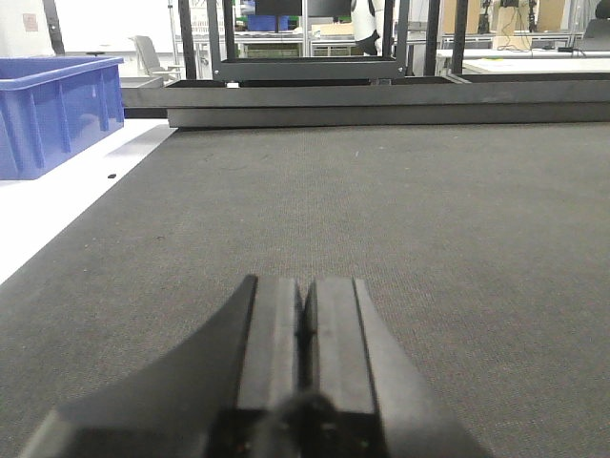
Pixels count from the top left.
Question: Find a raised dark ledge. Give the pixel, then the depth in cm. If something is missing from the image, reply 'unknown'.
Answer: <381, 114>, 96.3 centimetres

Question: How much distance separates the camera from the spot at <350, 264>? Tell me briefly.
Answer: Looks like 43.2 centimetres.

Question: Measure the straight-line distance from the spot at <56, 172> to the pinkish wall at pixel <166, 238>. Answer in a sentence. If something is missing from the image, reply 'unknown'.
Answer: unknown

Question: Where in the image do you see a dark mat, and how far from the camera (in cm)? If something is missing from the image, reply 'unknown'.
Answer: <429, 219>, 52.5 centimetres

Question: Locate a blue bin and estimate the distance from the camera (cm). If something is missing from the image, reply 'unknown'.
Answer: <52, 109>, 83.8 centimetres

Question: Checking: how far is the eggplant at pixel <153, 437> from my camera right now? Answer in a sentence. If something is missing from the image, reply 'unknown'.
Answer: unknown

